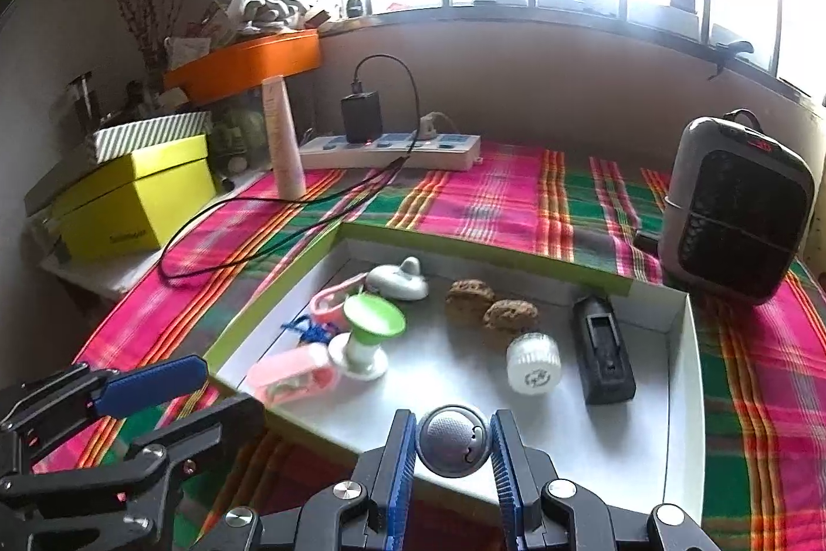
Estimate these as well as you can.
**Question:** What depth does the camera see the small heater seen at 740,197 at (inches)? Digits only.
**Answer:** 6.8

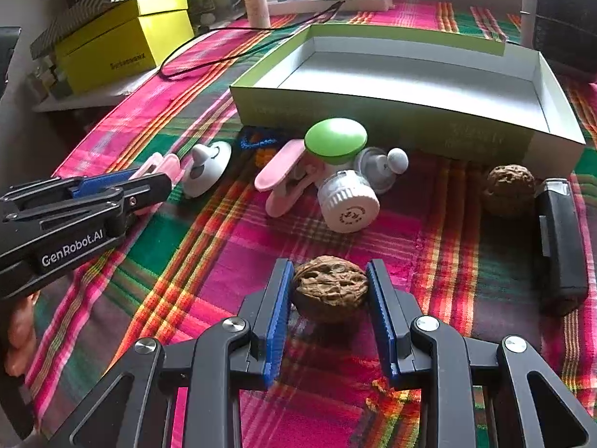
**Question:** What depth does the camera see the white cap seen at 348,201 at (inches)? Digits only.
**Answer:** 5.2

